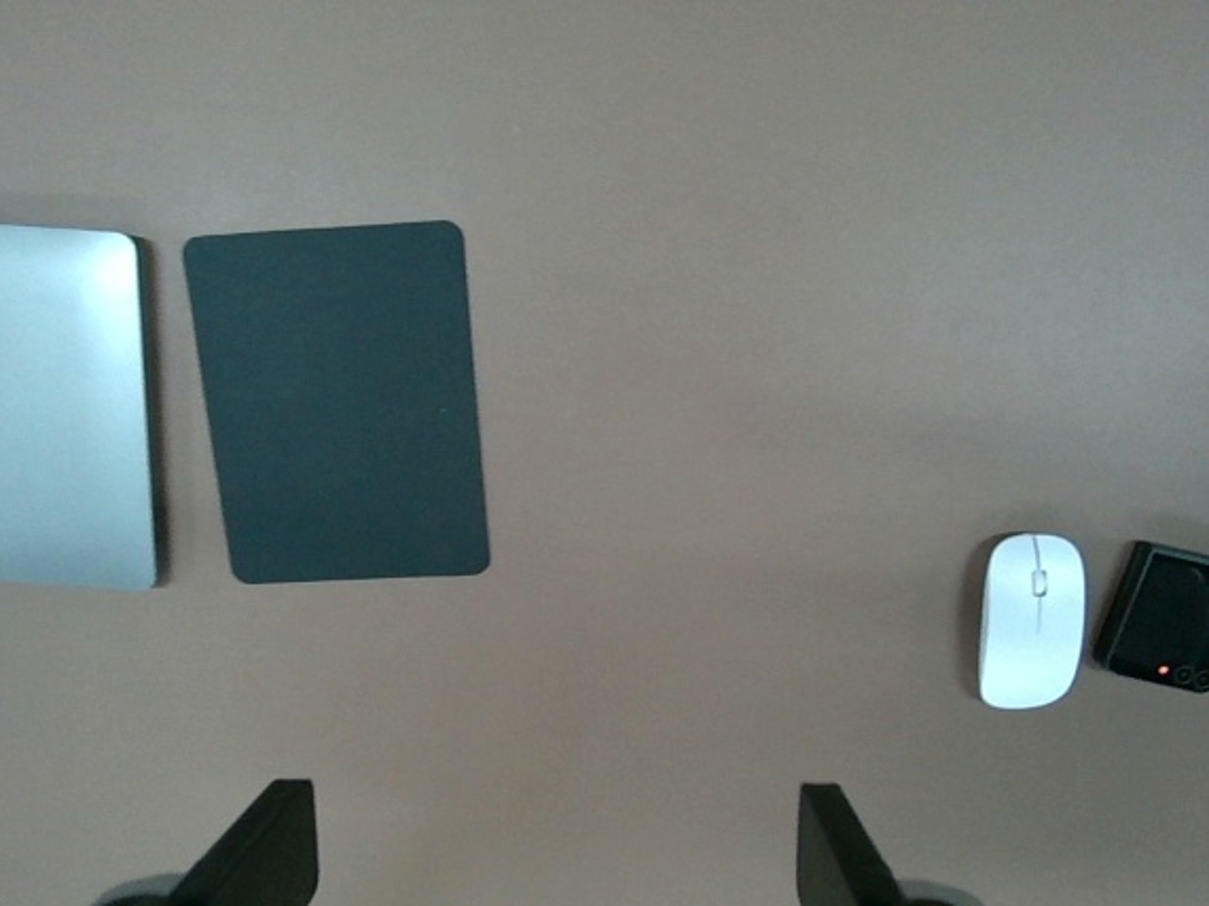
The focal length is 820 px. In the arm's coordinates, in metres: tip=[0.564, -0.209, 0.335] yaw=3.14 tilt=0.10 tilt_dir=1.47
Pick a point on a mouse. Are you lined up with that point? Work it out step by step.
Mouse: pixel (1034, 621)
Spot straight below the gripper: (596, 513)
Offset right in the image ≈ 0.259 m
Offset up in the image ≈ -0.065 m
Image right, in the arm's axes = (cos(yaw), sin(yaw)) = (cos(3.14), sin(3.14)) = (-1.000, 0.002)
Image up, in the arm's axes = (-sin(yaw), cos(yaw)) = (-0.002, -1.000)
Move = offset right · image right + offset up · image up = 0.259 · (-1.000, 0.002) + (-0.065) · (-0.002, -1.000) = (-0.259, 0.066) m
Goal = tip + move = (0.564, -0.209) + (-0.259, 0.066) = (0.305, -0.143) m
Distance to move = √((-0.259)² + 0.066²) = 0.267 m
Lined up (within 0.02 m)? 0.267 ≥ 0.02, so no
